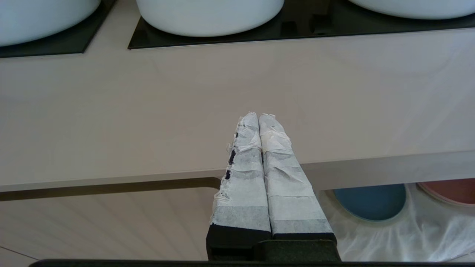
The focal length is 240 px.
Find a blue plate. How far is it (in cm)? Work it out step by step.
Pixel: (375, 203)
Edges: (342, 206), (405, 201)
Span in pixels = √((405 − 342)² + (206 − 201)²) = 63 px
Real span ≈ 16.5 cm
Distance = focal length × real span / span in pixels = 240 × 16.5 / 63 = 62.9 cm
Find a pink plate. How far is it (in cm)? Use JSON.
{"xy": [454, 191], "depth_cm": 65.3}
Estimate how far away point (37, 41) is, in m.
0.447
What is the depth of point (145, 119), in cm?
32.2
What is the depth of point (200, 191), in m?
0.294
